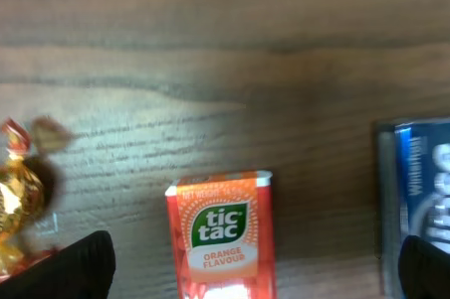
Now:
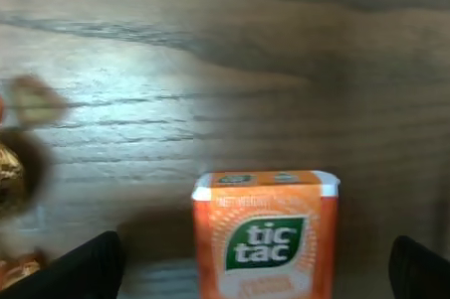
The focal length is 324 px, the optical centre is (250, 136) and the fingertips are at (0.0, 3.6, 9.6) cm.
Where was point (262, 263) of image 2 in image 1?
[219, 240]
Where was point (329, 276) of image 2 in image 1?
[270, 247]
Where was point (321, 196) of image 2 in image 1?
[257, 186]
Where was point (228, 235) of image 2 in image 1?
[192, 220]
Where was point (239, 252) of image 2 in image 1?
[201, 233]
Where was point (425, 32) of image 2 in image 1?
[328, 64]
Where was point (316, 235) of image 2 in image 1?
[256, 216]
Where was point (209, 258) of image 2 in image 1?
[180, 238]
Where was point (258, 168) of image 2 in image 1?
[215, 172]
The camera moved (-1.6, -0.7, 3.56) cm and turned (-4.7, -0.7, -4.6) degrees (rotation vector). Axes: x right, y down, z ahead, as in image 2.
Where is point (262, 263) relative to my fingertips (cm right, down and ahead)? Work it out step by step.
In image 1: (219, 240)
Lens distortion: small
With the camera's turn undone = (219, 240) rotated by (4.7, 0.7, 4.6) degrees = (217, 209)
Disparity in y = 209 - 263 = -54 px
Pixels from centre = 209 - 136 = 73 px
Depth = (focal length * move down - pixels from centre * move ahead) / disparity = (324 * (-0.7) - 73 * 3.56) / (-54) = (-226.8 - 259.88) / (-54) = -486.68 / (-54) = 9.0 cm
Right of the camera = (x - centre x) * depth / focal length = (262 - 250) * 9.0 / 324 = 0.3 cm
Down from the camera = (y - centre y) * depth / focal length = (263 - 136) * 9.0 / 324 = 3.5 cm
Offset = (right, down, depth) - fingertips = (0.3, 3.5, 9.0) - (0.0, 3.6, 9.6) = (0.3, -0.1, -0.6) cm
If I closed now, would that point be between the fingertips? yes
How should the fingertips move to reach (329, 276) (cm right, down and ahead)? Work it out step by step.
In image 1: (270, 247)
Lens distortion: small
With the camera's turn undone = (270, 247) rotated by (4.7, 0.7, 4.6) degrees = (266, 219)
Disparity in x = 266 - 329 = -63 px
Pixels from centre = 266 - 250 = 16 px
Depth = (focal length * move right - pixels from centre * move ahead) / disparity = (324 * (-1.6) - 16 * 3.56) / (-63) = (-518.4 - 56.96) / (-63) = -575.36 / (-63) = 9.1 cm
Right of the camera = (x - centre x) * depth / focal length = (329 - 250) * 9.1 / 324 = 2.2 cm
Down from the camera = (y - centre y) * depth / focal length = (276 - 136) * 9.1 / 324 = 3.9 cm
Offset = (right, down, depth) - fingertips = (2.2, 3.9, 9.1) - (0.0, 3.6, 9.6) = (2.2, 0.3, -0.5) cm
If I closed now, would that point be between the fingertips? maybe
